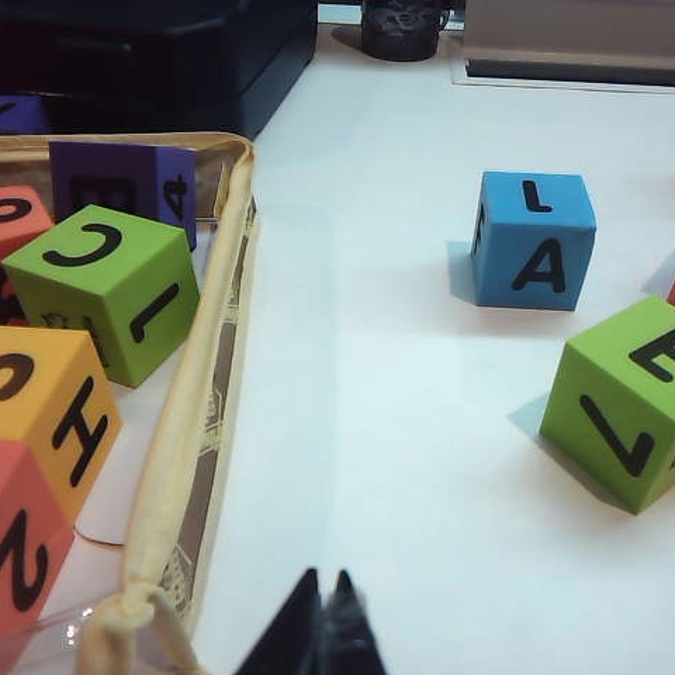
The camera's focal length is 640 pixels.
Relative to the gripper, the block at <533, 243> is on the right.
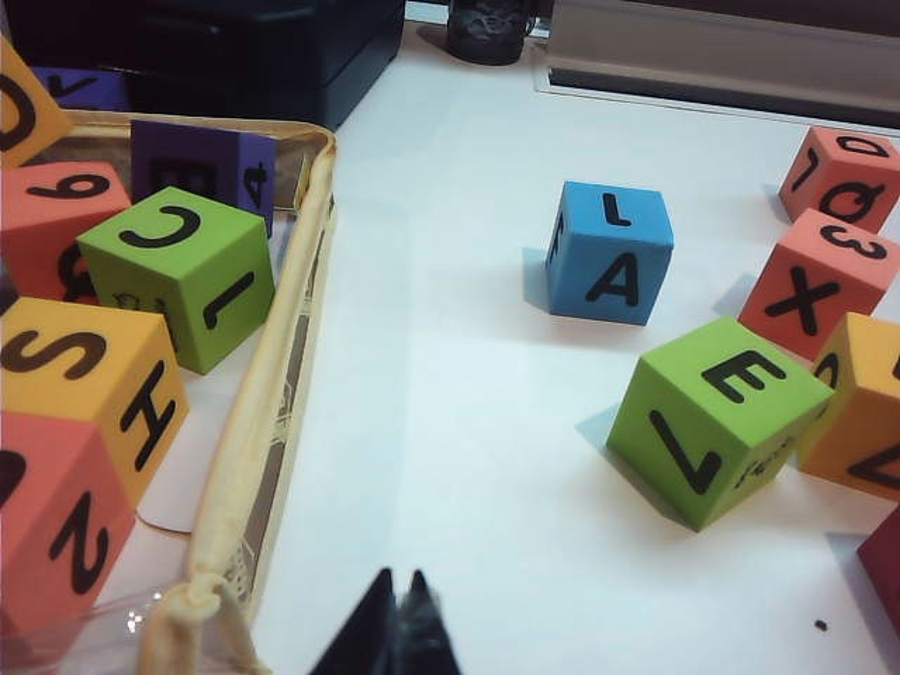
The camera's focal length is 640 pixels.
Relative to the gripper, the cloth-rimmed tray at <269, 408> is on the left.
